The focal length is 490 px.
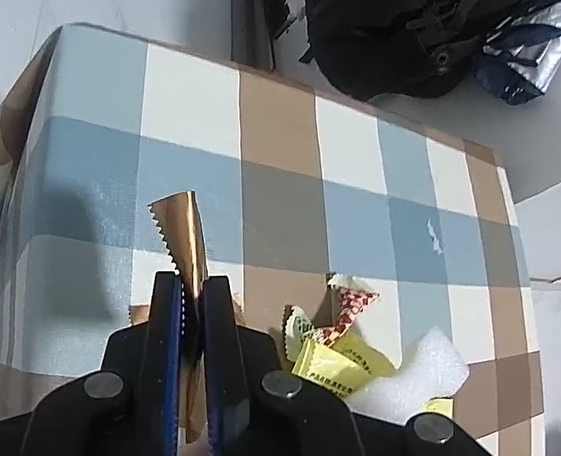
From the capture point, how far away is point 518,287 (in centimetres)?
43.5

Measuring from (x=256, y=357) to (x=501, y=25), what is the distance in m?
0.500

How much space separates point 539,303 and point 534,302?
0.145 feet

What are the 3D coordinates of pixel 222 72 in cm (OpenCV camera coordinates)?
(-3.5, -9.8, 29.5)

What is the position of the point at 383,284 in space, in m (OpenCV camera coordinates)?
(0.070, 0.039, 0.325)

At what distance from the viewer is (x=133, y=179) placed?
23.8 centimetres

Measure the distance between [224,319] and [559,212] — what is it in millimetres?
634

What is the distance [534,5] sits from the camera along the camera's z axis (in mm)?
417

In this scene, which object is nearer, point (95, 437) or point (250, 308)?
point (95, 437)

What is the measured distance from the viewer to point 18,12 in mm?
667

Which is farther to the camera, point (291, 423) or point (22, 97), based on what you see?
point (22, 97)

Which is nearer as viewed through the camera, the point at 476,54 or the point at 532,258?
the point at 476,54

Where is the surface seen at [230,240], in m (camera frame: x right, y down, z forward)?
(-0.027, 0.007, 0.263)

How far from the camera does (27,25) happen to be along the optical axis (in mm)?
670

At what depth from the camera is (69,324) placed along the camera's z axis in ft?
0.651

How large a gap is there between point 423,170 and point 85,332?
0.294m

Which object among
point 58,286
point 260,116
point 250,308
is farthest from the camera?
point 260,116

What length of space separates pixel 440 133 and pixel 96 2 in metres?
0.665

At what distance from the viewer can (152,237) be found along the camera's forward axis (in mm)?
236

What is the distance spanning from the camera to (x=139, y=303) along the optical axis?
0.223 meters

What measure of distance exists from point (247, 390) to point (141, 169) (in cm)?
18.6

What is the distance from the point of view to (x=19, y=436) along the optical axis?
6.6 cm

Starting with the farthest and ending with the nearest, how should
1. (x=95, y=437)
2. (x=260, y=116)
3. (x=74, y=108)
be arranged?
1. (x=260, y=116)
2. (x=74, y=108)
3. (x=95, y=437)
